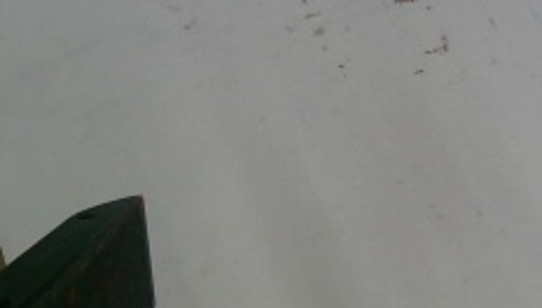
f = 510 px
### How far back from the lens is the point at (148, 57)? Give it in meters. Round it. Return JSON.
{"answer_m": 0.27}

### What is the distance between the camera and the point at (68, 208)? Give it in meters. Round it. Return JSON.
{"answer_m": 0.26}

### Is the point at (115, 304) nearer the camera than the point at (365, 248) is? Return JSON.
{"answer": true}

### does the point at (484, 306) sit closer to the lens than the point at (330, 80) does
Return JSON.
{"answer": true}

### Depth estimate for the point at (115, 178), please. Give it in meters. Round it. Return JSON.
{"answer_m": 0.26}

